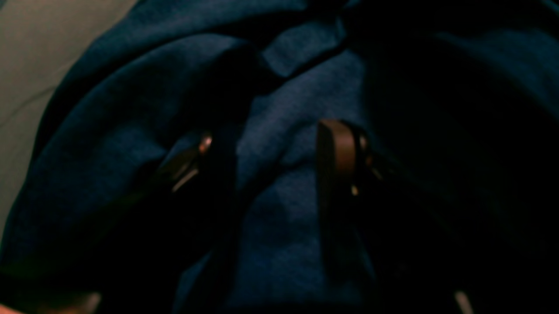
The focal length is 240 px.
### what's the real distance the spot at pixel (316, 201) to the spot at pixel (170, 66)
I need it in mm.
85 millimetres

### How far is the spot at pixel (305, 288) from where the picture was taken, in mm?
93 millimetres

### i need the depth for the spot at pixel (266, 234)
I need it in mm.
103 millimetres

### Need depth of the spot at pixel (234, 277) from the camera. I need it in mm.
100 millimetres

